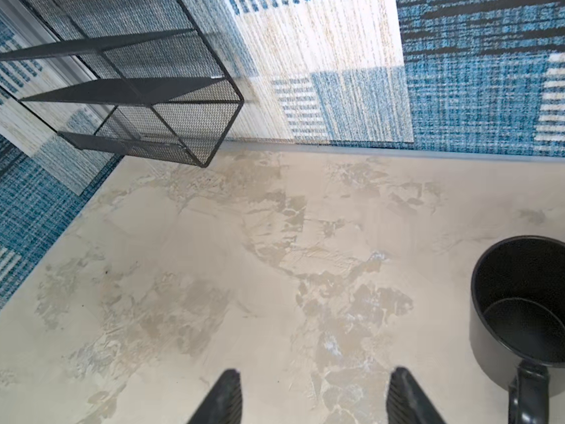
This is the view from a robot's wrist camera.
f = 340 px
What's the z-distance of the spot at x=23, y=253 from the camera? I'd say 69.8 centimetres.
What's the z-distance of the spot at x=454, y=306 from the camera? I'd say 31.1 centimetres.
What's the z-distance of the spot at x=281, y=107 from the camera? I'd say 52.5 centimetres.
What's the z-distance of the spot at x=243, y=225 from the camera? I'd say 48.9 centimetres.
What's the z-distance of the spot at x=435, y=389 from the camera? I'd say 28.3 centimetres.
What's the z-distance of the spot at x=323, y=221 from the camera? I'd say 43.3 centimetres.
